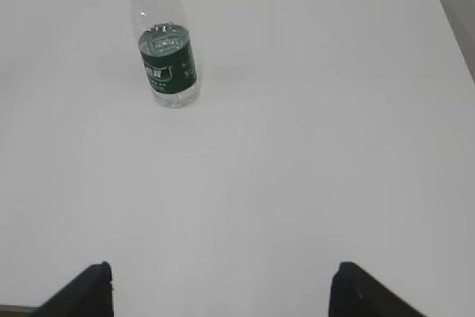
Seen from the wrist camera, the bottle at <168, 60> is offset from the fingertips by 5 cm to the left.
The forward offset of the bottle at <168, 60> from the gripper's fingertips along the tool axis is 38 cm.
